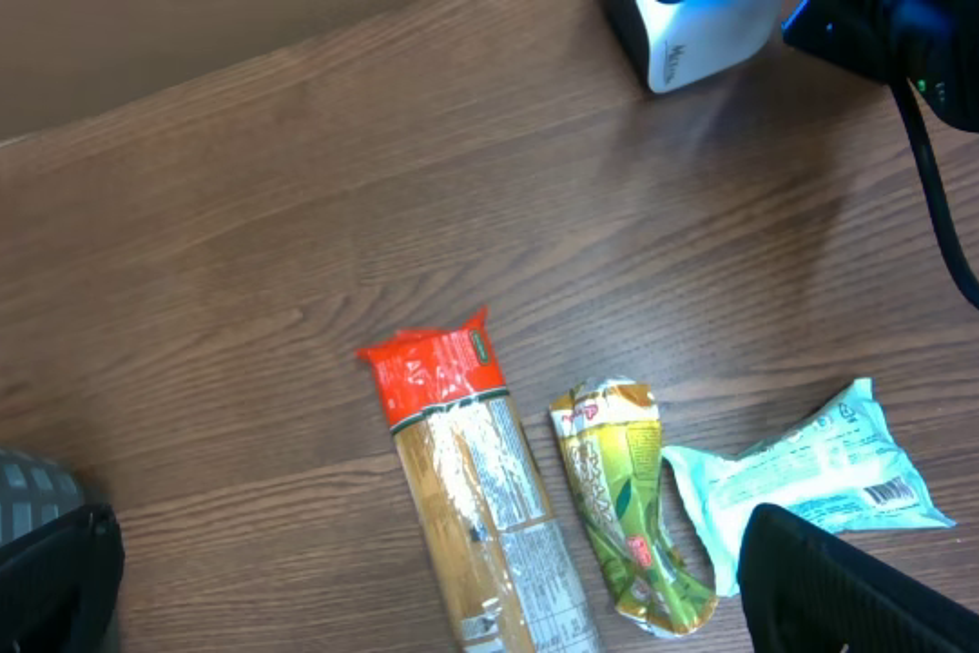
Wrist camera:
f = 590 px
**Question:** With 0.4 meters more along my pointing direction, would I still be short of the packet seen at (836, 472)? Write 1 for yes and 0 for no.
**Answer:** 0

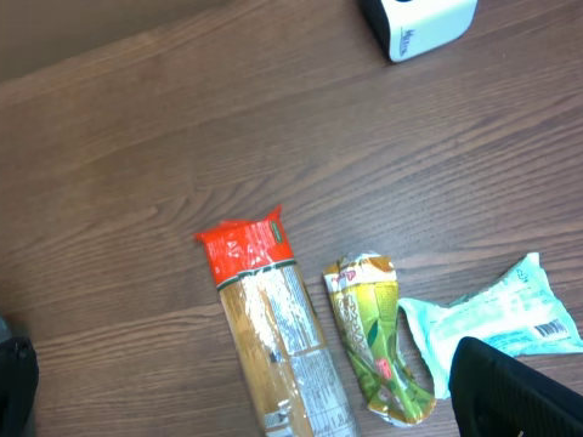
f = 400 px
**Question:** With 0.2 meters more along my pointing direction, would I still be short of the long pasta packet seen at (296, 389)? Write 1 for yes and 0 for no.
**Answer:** 0

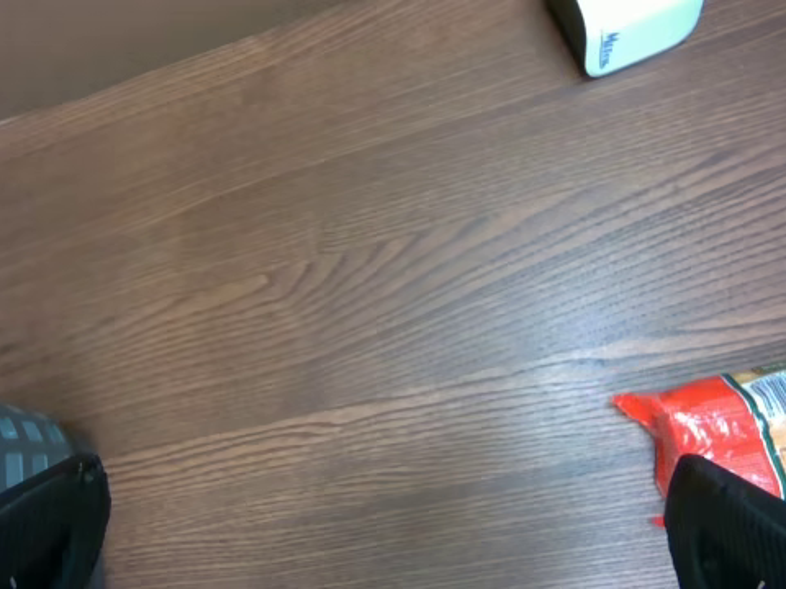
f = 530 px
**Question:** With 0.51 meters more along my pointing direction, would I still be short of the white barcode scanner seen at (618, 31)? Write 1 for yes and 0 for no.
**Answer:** 0

